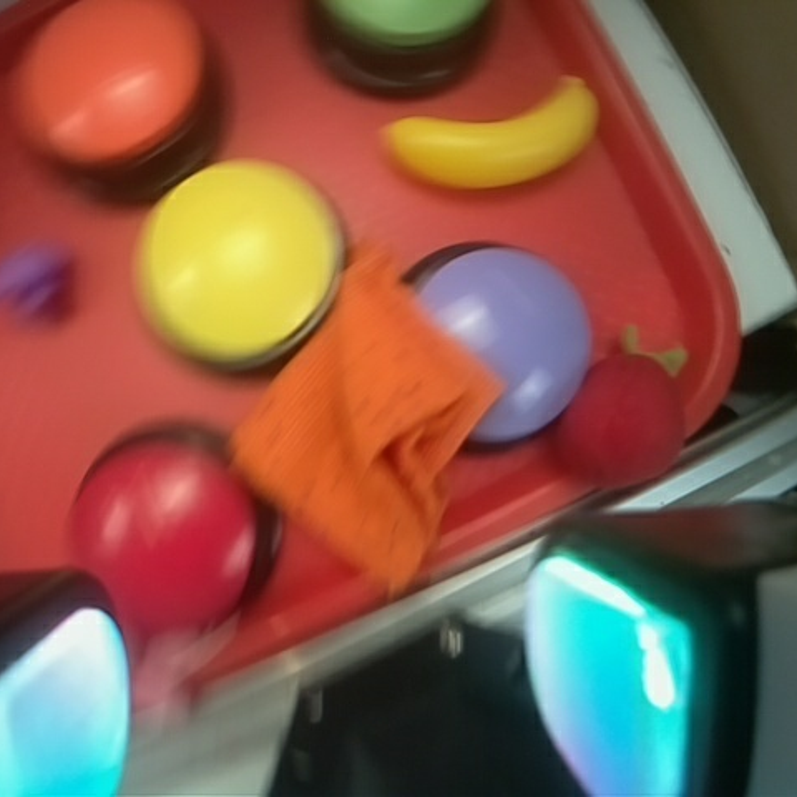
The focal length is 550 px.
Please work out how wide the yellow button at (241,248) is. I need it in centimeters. 8.1 cm
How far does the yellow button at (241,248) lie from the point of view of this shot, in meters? 0.202 m
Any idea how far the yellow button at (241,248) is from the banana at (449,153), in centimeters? 9.4 cm
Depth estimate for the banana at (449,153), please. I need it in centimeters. 22.0 cm
